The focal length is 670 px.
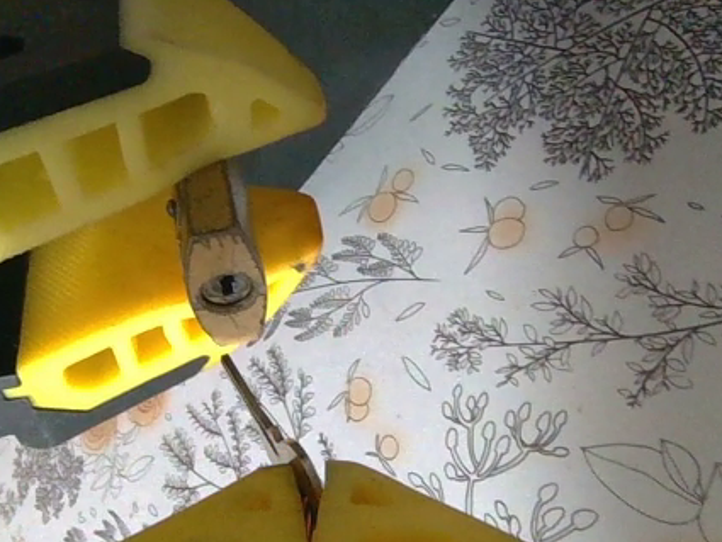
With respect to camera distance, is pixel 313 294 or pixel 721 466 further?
pixel 313 294

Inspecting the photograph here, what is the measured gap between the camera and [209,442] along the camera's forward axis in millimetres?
250

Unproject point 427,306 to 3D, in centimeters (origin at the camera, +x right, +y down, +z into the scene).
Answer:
(1.9, 1.0, 20.0)

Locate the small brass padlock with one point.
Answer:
(221, 259)

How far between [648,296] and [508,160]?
0.056 m

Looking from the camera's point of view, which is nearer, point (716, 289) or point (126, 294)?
point (126, 294)

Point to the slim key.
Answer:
[264,425]

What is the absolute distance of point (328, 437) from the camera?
21.2 centimetres

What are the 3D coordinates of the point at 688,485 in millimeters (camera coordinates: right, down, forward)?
(68, 45, 146)

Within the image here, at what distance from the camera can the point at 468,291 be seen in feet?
0.630

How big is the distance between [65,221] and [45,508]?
0.942ft

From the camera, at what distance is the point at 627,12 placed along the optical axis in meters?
0.180

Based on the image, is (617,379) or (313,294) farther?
(313,294)

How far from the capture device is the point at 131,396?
5.01 inches

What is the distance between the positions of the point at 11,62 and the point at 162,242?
48mm

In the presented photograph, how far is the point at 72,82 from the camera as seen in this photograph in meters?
0.079

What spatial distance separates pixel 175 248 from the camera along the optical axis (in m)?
0.120

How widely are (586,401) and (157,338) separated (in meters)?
0.102

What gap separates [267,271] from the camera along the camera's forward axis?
0.127 m
